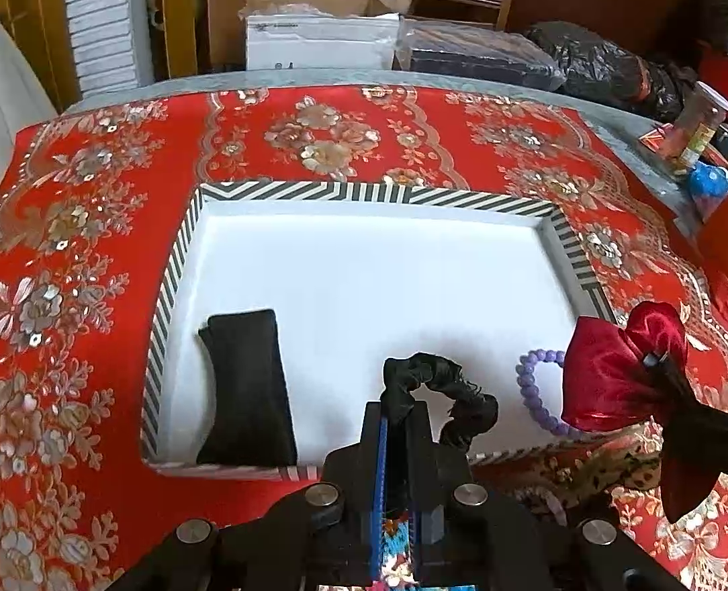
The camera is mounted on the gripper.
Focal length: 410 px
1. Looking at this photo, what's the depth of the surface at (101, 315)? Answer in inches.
10.9 in
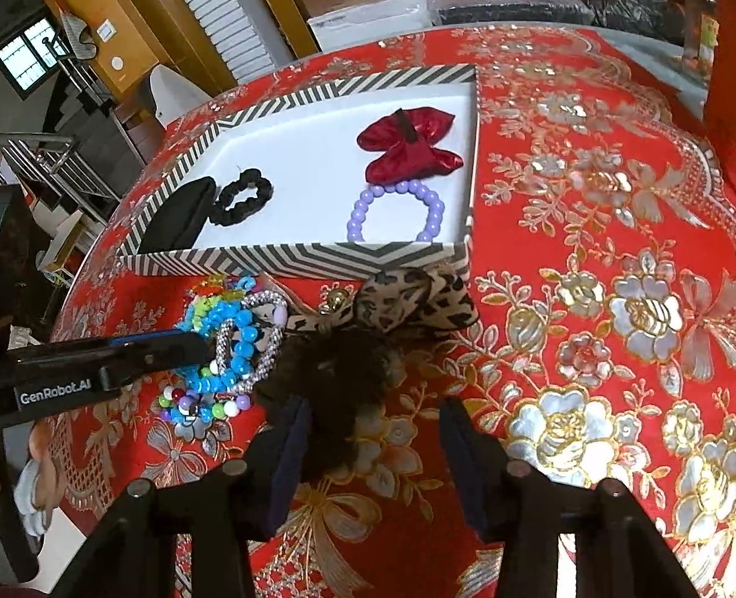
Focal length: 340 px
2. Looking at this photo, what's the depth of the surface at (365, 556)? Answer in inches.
4.6 in
